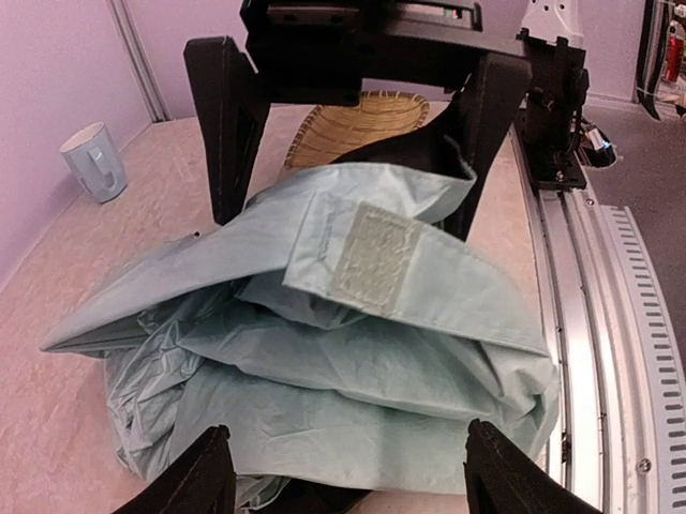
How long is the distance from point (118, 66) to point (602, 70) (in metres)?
0.949

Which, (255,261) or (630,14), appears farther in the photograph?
(630,14)

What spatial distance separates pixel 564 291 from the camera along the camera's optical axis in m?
0.286

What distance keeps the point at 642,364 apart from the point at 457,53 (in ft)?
0.872

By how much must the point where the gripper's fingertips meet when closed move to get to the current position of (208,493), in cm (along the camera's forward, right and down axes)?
(-1.8, -3.4, 0.7)

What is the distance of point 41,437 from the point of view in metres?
0.252

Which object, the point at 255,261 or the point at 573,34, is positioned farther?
the point at 573,34

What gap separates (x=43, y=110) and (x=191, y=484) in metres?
0.718

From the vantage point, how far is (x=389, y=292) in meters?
0.109

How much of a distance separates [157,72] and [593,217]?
34.26 inches

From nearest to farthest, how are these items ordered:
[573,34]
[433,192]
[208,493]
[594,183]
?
1. [208,493]
2. [433,192]
3. [573,34]
4. [594,183]

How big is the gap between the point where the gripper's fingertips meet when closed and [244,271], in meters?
0.059

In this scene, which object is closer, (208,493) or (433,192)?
(208,493)

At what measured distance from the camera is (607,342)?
0.244 metres

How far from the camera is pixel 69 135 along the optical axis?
1.814ft

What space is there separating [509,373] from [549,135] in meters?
0.386

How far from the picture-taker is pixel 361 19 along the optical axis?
0.128 m

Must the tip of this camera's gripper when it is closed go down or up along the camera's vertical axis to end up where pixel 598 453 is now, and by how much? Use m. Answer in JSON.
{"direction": "down", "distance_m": 0.081}

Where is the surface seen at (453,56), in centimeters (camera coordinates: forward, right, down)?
(13.2, 4.4, -8.0)

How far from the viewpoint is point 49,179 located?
1.723ft

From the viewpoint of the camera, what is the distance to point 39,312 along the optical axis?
1.219 feet

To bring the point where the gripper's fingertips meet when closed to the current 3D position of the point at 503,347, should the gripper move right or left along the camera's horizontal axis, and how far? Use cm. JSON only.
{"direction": "right", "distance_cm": 5.4}

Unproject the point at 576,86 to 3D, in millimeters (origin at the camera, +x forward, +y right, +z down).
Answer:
(332, 255, -188)

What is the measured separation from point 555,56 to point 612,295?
0.257 m

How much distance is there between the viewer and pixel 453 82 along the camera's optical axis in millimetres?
152

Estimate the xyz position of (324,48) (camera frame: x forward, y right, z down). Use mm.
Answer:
(144, -8, -88)

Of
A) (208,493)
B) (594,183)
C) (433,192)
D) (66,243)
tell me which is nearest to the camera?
(208,493)
